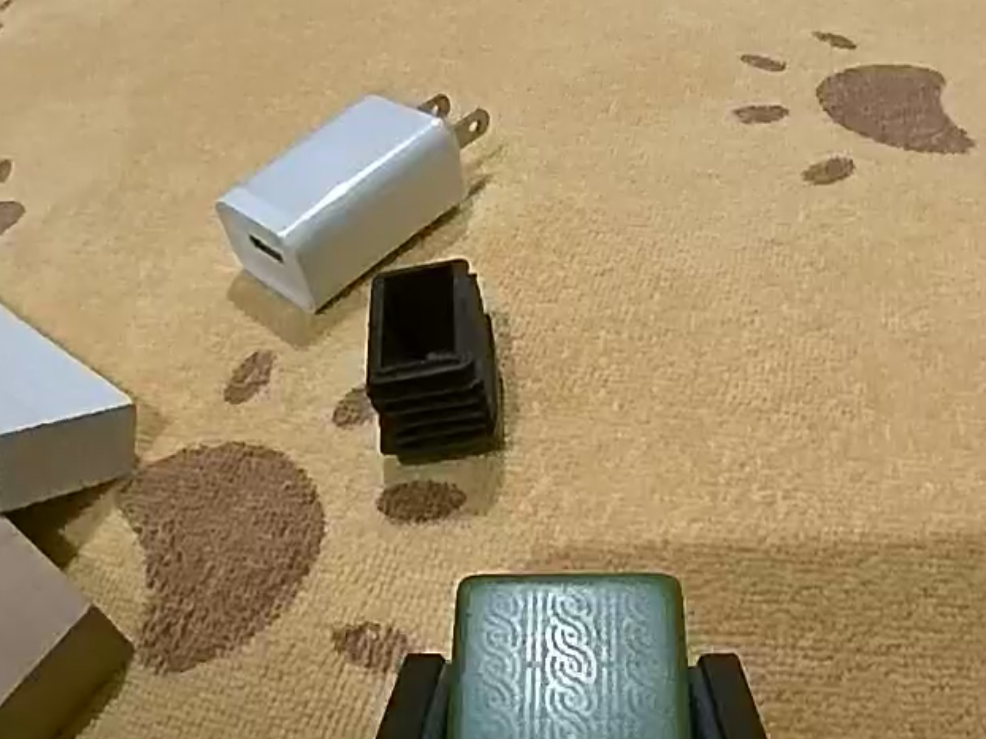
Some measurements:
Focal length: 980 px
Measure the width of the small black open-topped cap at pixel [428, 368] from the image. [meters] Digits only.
0.019
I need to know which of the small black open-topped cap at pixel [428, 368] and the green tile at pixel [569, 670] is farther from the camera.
small black open-topped cap
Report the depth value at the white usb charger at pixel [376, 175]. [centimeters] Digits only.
18.2
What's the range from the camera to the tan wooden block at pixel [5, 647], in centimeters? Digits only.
12.5
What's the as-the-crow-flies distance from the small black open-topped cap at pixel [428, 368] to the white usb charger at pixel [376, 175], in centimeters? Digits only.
5.8
